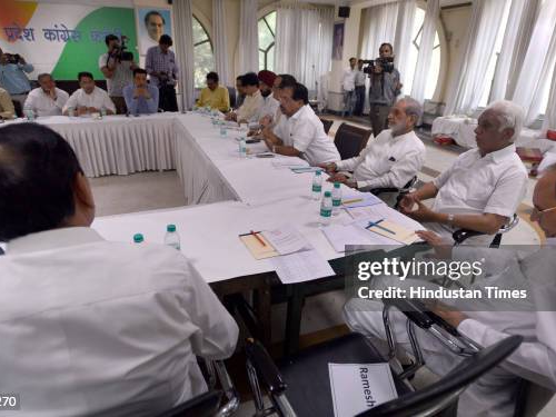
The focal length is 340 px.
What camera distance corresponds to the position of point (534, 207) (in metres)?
1.15

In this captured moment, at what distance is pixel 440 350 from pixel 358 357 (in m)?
0.29

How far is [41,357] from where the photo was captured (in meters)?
0.58

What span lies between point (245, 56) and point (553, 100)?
21.4ft

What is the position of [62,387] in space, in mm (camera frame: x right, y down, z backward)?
(-379, 316, -602)

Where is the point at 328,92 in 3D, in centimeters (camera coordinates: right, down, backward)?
(147, -335, -978)

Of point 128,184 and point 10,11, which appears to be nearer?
point 128,184

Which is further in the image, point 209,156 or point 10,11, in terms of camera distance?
point 10,11

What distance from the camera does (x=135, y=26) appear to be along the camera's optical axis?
24.0 feet

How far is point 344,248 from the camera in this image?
56.8 inches

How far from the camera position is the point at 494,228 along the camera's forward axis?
5.81ft

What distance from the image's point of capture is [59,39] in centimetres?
705

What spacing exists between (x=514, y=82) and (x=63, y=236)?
7.08m

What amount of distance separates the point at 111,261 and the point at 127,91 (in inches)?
181

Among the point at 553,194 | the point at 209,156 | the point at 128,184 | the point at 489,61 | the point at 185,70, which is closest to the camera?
the point at 553,194

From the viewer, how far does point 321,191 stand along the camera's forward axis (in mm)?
2060

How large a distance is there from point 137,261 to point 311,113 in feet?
8.62

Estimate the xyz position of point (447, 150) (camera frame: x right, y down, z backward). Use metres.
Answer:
(3.13, -1.06, -6.17)

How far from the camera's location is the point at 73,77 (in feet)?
24.0

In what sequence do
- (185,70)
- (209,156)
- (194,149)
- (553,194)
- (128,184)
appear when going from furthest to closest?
(185,70) > (128,184) > (194,149) > (209,156) > (553,194)

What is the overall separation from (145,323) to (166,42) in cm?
555

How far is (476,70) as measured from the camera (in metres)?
6.32

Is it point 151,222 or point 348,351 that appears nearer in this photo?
point 348,351
